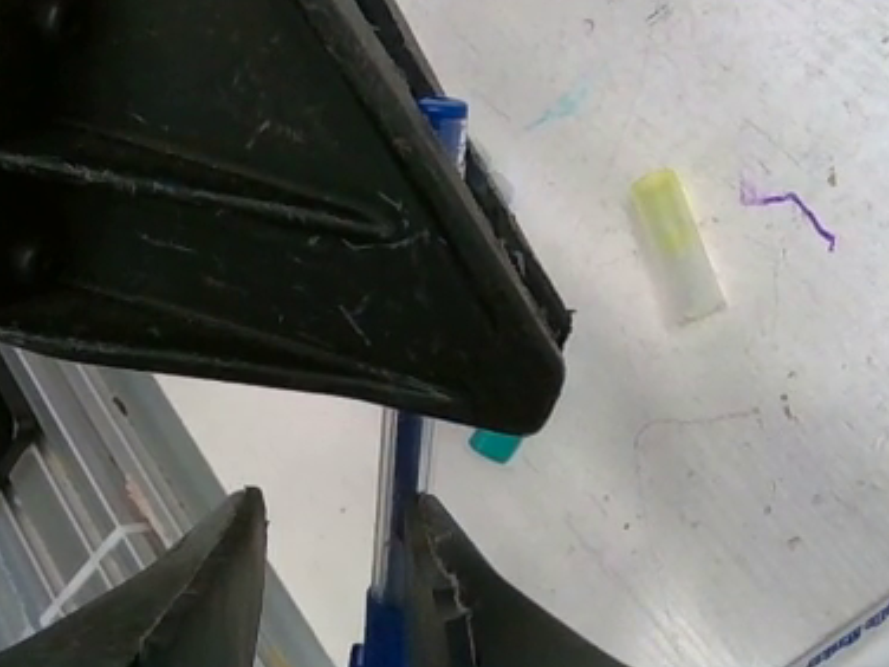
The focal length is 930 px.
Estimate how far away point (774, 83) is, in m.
0.23
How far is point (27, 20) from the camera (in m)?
0.10
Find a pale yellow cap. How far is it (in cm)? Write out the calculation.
Pixel: (677, 242)
Edges: (646, 173), (699, 320)
Size in pixels = sqrt((699 - 646)**2 + (320 - 173)**2) = 156 px
Physical size ~ 4.1 cm
Depth = focal length * physical size / size in pixels = 930 * 4.1 / 156 = 24.4 cm
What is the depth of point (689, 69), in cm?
24.6
